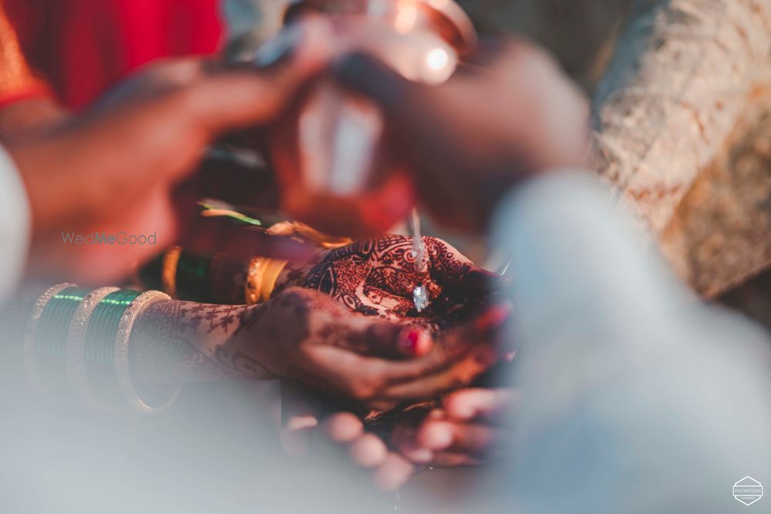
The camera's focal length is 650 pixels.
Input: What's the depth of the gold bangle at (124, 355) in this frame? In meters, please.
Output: Roughly 0.362 meters.
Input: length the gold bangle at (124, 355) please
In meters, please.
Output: close to 0.064 meters
